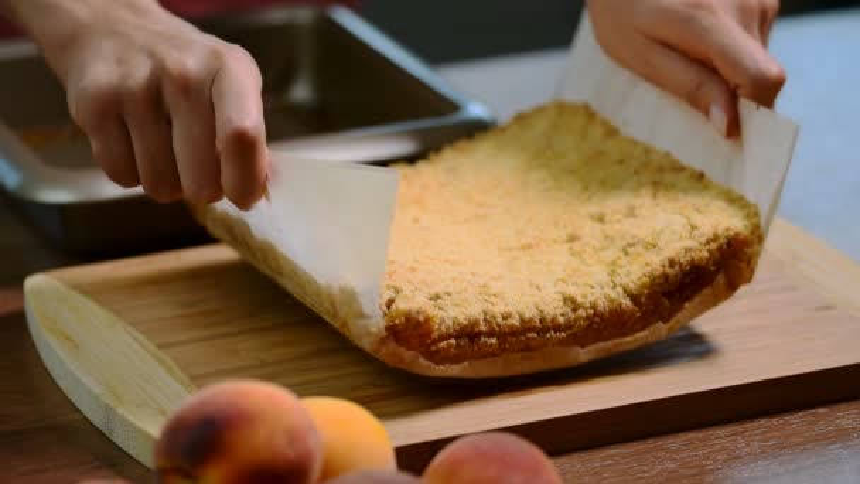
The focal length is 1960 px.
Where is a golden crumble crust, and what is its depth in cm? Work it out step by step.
Location: (555, 238)
Opposite edges: (388, 263), (756, 210)
Apparent span = √((756 - 388)² + (263 - 210)²) = 372 px
Real span ≈ 20.8 cm
Distance from the camera = focal length · real span / apparent span = 1960 · 20.8 / 372 = 109.6 cm
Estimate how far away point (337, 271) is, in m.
1.041
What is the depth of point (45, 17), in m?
1.112
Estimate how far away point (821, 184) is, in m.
1.400
